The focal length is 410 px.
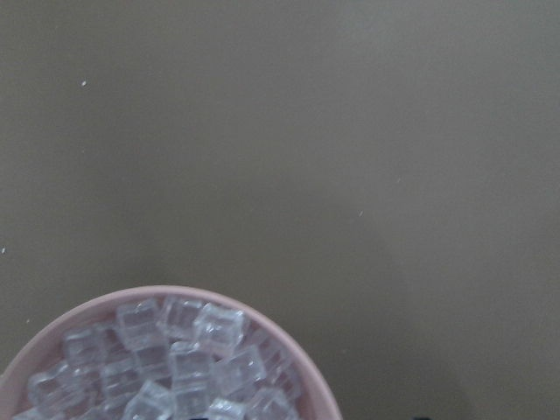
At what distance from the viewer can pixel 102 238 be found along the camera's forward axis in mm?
325

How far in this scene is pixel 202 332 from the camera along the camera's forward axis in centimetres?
23.5

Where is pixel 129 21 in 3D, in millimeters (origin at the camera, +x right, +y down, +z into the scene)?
(-131, -166, 353)

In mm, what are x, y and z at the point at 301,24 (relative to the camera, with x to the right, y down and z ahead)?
(18, -162, 351)

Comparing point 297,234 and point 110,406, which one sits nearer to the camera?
point 110,406

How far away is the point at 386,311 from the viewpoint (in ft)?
1.032

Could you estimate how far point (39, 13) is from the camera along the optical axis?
0.355 metres

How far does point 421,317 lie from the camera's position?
1.029 ft

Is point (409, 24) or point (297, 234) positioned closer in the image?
point (297, 234)

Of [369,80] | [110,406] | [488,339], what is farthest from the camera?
[369,80]

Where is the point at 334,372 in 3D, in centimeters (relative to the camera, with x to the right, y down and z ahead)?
(4.1, 12.1, 30.8)

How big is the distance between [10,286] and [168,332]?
0.539 ft

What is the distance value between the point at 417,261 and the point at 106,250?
24.6cm

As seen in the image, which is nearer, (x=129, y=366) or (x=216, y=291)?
(x=129, y=366)

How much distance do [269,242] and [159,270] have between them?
0.294 feet

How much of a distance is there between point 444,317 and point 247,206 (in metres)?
0.176

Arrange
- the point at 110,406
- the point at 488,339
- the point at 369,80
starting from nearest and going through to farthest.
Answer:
the point at 110,406
the point at 488,339
the point at 369,80

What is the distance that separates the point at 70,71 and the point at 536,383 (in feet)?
1.478

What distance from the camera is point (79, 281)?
320 mm

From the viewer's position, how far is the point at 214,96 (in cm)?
34.2

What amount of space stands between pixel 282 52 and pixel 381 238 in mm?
178

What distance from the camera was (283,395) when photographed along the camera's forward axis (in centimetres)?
24.6

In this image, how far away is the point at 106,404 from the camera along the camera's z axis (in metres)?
0.249
